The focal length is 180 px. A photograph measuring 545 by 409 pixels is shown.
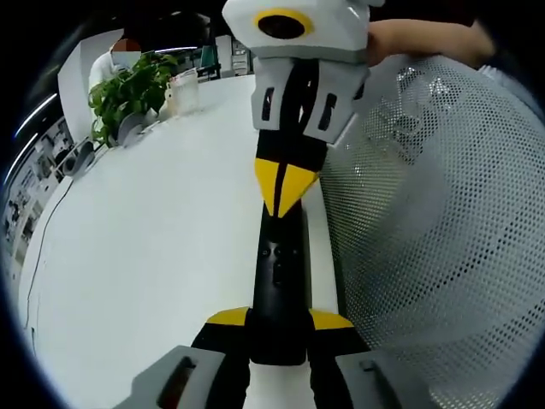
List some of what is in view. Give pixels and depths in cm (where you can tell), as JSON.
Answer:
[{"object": "potted plant", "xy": [127, 89]}, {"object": "long black remote", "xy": [279, 273], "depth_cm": 13.2}, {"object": "white table", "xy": [152, 256], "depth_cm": 15.6}, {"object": "glass jar", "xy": [186, 89]}]

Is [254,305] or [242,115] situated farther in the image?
[242,115]

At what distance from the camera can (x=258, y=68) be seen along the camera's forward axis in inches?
4.32

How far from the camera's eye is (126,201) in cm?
21.8

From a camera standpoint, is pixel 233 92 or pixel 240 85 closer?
pixel 233 92

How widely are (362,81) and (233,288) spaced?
0.599 feet

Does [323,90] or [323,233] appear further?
[323,233]

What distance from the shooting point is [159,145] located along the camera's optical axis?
1.101 ft

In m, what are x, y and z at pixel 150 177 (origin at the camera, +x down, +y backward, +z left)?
(-0.049, -0.252, 0.206)

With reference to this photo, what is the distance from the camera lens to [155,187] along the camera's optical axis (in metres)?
0.23

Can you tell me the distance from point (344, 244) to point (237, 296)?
109 millimetres

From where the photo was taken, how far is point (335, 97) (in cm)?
10.1

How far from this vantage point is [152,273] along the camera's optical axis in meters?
0.14

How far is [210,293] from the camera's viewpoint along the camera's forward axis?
0.436 feet

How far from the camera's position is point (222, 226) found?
179 mm

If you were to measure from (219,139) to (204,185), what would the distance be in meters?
0.13

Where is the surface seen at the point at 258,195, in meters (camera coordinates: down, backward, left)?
(-0.010, -0.206, 0.016)

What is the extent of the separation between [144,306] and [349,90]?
24.4 centimetres
